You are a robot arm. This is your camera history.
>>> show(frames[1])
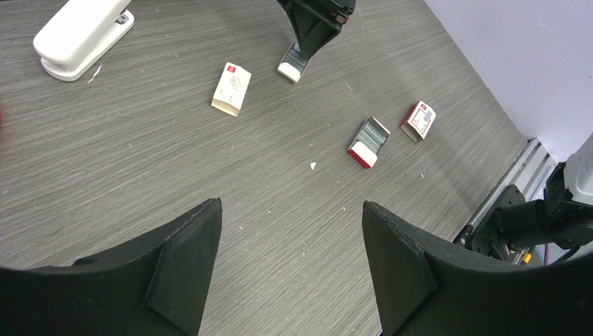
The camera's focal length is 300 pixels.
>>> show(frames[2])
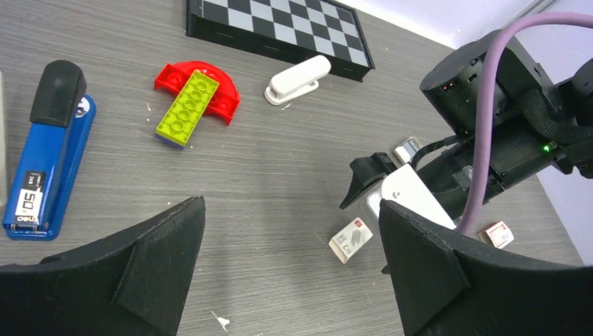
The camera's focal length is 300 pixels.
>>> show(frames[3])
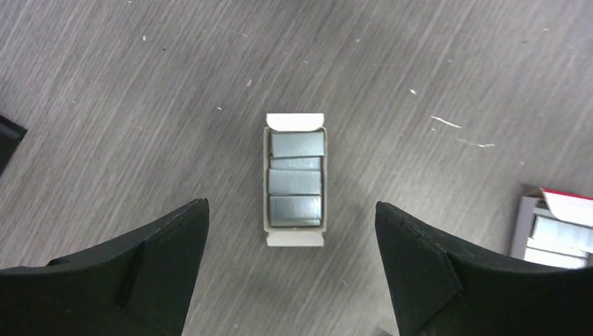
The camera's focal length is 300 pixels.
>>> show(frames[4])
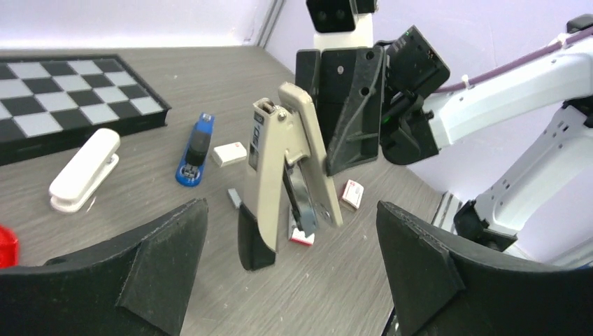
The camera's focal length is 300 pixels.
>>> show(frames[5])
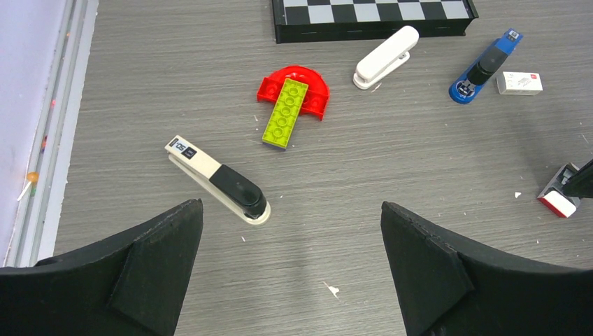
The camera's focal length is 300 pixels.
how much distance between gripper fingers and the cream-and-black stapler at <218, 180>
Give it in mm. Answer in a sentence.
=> The cream-and-black stapler at <218, 180> is located 200 mm from the end effector's fingertips.
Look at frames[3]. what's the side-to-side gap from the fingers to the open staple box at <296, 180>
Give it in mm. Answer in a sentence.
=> Centering the tool tip on the open staple box at <296, 180> calls for a sideways translation of 3 mm right.
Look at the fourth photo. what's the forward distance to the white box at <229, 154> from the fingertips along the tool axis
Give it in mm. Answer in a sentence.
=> Counting only the direction the gripper points, the white box at <229, 154> is ahead of the jaw tips by 265 mm.
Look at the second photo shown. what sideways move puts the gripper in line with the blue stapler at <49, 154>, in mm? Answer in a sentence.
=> To be in line with the blue stapler at <49, 154>, the fingertips should slide 194 mm left.
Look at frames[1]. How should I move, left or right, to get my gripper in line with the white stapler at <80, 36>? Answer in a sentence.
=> The lateral correction needed for the white stapler at <80, 36> is to the left.
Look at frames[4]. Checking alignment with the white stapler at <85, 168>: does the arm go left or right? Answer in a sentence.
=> The side of the gripper that the white stapler at <85, 168> is on is the left.
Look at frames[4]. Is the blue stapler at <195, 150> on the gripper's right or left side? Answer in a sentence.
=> With respect to the fingers, the blue stapler at <195, 150> is located on the left.
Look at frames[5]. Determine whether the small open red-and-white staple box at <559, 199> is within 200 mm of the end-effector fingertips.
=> no
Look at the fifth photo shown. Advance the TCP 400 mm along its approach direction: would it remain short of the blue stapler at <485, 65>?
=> no
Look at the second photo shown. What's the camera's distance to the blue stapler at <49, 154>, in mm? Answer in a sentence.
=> Looking through the camera, the blue stapler at <49, 154> is about 238 mm away.
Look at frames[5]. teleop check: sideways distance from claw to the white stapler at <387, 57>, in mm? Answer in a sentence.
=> The left-right offset of the white stapler at <387, 57> with respect to the end effector is 127 mm right.
